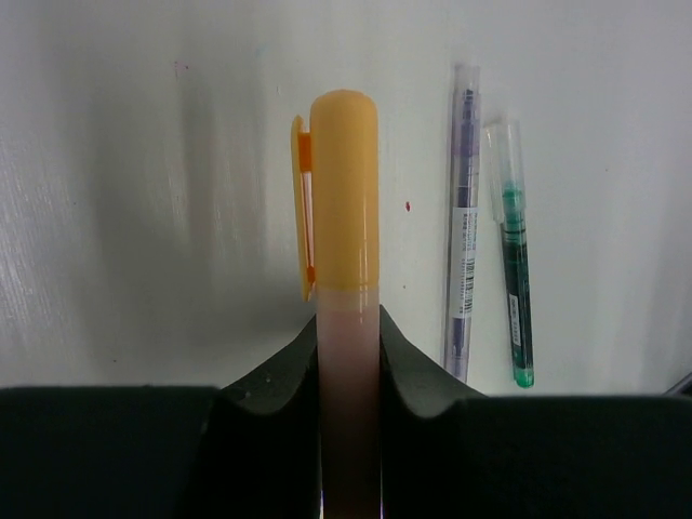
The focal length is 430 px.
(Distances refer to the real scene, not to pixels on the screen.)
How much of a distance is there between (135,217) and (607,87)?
0.788ft

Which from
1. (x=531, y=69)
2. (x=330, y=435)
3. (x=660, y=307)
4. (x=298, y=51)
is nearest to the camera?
(x=330, y=435)

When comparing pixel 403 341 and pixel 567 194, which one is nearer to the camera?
pixel 403 341

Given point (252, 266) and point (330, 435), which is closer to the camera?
point (330, 435)

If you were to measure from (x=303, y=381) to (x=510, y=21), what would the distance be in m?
0.171

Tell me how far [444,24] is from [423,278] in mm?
96

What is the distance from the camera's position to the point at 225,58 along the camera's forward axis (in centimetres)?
11.4

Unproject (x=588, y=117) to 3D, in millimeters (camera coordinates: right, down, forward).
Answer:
(125, -76, 221)

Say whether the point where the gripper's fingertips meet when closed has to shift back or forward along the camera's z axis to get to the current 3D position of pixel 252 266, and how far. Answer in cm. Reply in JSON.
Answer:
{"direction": "back", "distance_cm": 1.8}

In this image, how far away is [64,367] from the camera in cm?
10.7

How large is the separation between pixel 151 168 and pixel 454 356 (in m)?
0.146

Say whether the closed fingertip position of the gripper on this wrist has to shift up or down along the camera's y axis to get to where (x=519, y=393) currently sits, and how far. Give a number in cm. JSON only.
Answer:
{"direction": "down", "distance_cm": 5.5}

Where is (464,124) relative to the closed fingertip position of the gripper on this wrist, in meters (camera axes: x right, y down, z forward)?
(0.046, -0.073, 0.019)

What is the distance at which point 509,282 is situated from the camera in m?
0.206

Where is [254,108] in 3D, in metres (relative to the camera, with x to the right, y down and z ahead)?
(-0.028, -0.044, 0.121)

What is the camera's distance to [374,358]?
9.4 centimetres

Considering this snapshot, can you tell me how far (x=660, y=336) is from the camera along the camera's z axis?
1.151 feet

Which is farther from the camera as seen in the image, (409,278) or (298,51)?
(409,278)

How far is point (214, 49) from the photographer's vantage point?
11.2 centimetres

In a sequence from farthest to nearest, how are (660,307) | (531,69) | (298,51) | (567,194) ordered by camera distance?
1. (660,307)
2. (567,194)
3. (531,69)
4. (298,51)

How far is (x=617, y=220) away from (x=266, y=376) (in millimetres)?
261

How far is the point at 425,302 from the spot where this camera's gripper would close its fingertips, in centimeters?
4.4

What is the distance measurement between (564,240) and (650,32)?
0.130 metres

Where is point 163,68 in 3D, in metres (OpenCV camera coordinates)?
(-0.048, -0.049, 0.106)

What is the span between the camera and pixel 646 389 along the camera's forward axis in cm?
35.9

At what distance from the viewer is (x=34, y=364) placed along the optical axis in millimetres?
103

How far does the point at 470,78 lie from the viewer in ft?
0.548
